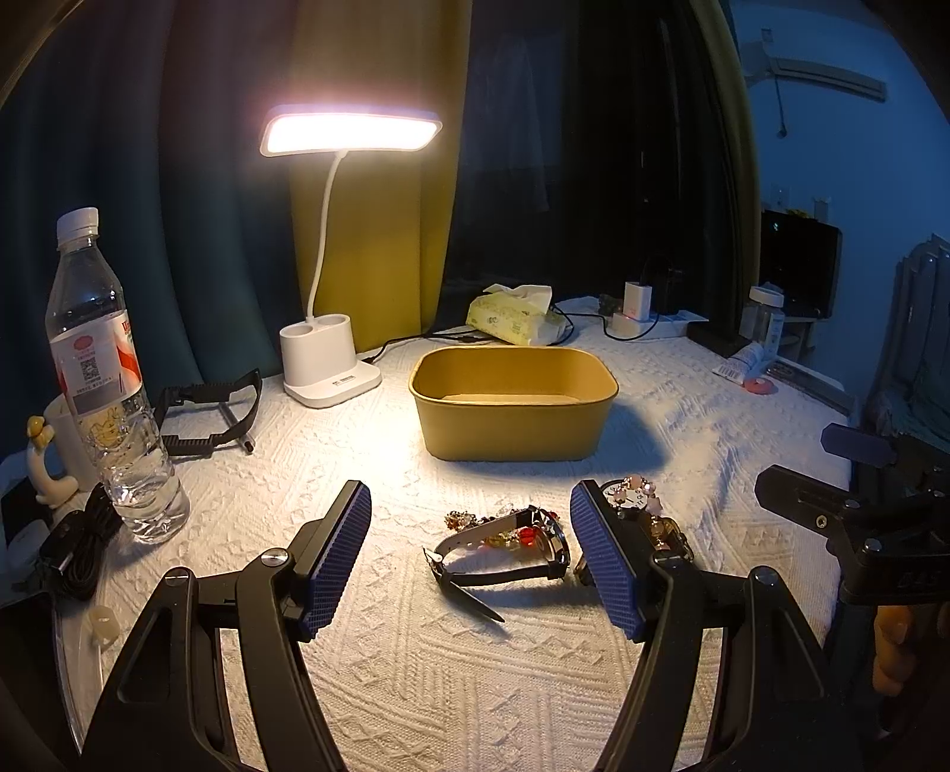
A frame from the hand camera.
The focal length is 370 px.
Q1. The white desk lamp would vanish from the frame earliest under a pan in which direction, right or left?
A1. Right.

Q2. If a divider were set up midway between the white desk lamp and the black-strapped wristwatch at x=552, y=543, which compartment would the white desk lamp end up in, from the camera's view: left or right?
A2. Left.

